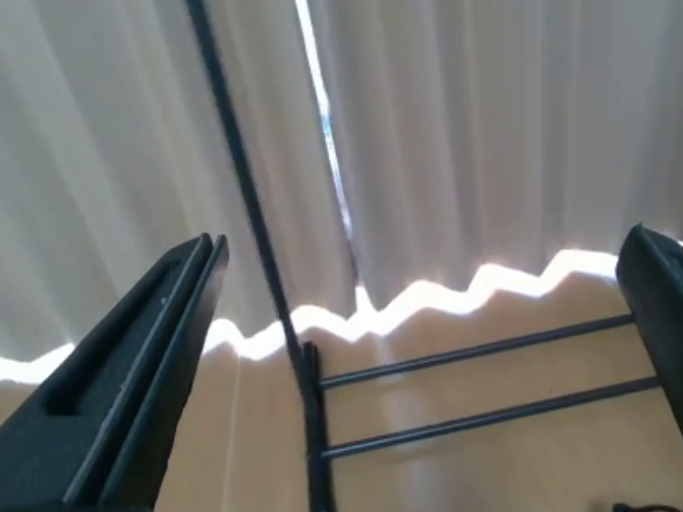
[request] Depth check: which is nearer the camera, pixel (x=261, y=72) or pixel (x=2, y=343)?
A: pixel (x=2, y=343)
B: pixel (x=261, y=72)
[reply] B
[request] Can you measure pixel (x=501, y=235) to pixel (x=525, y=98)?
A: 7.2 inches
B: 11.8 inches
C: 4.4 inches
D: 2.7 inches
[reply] B
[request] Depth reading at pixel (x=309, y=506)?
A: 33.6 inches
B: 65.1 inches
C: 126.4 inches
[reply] A
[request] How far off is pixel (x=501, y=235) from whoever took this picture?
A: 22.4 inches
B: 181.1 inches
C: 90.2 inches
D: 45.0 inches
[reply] D
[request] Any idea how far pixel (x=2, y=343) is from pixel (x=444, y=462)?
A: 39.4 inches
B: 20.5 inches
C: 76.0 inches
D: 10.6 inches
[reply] A
